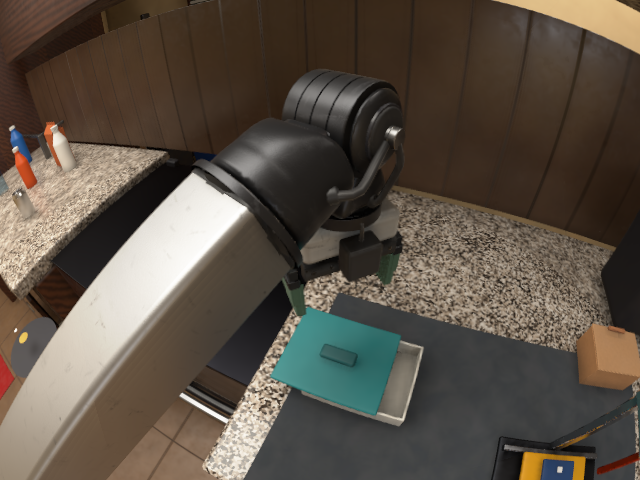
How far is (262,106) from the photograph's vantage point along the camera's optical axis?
847mm

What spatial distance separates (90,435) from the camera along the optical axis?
0.389 ft

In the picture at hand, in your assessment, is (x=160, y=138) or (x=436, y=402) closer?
(x=436, y=402)

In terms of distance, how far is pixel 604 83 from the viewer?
0.426m

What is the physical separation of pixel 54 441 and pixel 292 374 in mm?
358

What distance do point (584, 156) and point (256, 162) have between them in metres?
0.806

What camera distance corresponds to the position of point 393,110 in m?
0.189

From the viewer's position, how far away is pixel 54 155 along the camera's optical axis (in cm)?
113.2

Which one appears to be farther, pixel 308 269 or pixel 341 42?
pixel 341 42

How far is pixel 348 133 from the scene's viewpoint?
7.22 inches

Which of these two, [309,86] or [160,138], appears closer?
[309,86]

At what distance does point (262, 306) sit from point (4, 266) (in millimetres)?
948

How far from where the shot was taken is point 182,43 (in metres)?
0.781

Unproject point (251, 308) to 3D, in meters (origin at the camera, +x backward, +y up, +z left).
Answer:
(-0.184, -0.042, 0.042)

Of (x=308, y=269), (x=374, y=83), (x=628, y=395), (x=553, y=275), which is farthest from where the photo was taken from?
(x=553, y=275)

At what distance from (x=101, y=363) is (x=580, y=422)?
2.164ft

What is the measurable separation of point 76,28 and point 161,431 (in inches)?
114.62

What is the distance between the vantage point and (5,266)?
66.6cm

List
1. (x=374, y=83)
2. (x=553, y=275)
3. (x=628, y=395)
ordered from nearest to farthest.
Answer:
(x=374, y=83)
(x=628, y=395)
(x=553, y=275)

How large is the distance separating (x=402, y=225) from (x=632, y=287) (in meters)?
0.579

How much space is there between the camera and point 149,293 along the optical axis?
0.136m

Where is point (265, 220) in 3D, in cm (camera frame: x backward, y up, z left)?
(-15.1, 1.0, 2.7)

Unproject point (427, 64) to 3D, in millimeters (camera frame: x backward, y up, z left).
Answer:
(-603, 398, -244)
